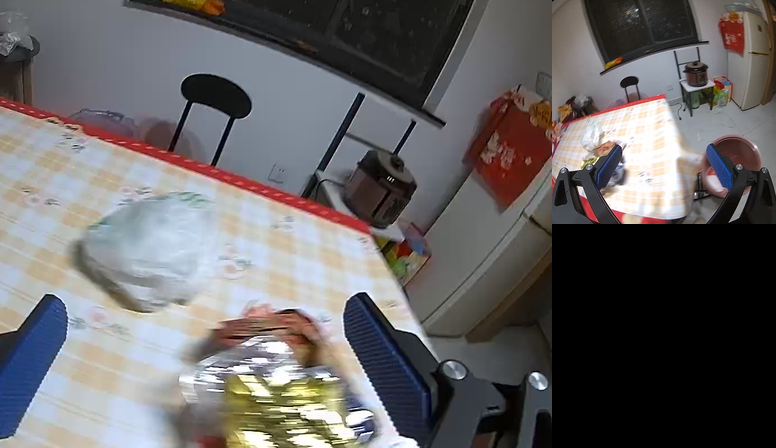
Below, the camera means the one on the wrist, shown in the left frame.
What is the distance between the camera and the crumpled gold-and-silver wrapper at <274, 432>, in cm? 25.4cm
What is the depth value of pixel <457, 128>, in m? 1.687m
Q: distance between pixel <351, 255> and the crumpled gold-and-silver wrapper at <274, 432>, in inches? 18.2in
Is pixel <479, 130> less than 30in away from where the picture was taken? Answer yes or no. no
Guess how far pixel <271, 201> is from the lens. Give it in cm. 69.8cm
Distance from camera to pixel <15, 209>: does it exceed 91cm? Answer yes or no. no
